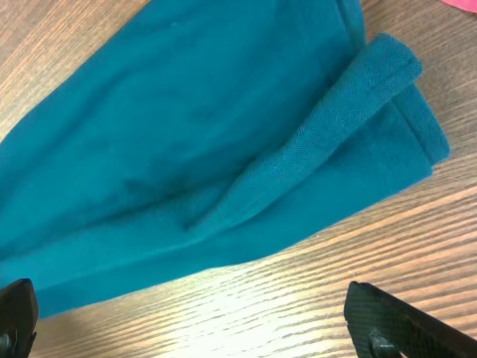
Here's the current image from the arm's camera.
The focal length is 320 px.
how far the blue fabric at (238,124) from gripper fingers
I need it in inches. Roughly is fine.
6

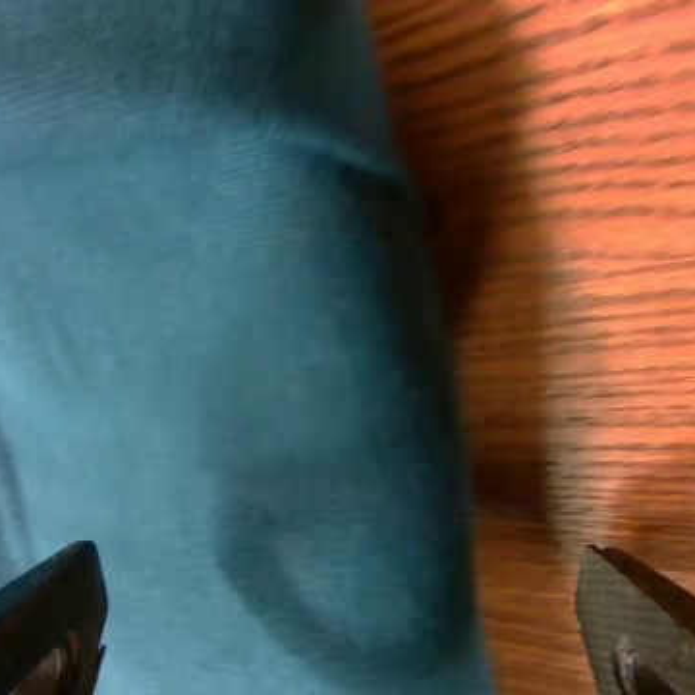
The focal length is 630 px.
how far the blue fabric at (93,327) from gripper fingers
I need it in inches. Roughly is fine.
3

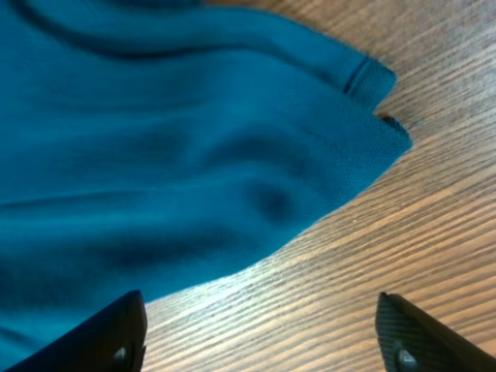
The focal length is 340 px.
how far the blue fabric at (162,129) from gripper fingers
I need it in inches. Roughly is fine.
3

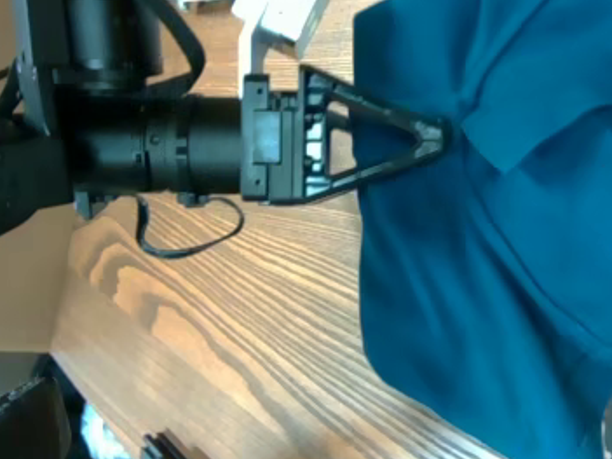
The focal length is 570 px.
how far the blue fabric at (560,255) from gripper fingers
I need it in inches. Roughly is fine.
8

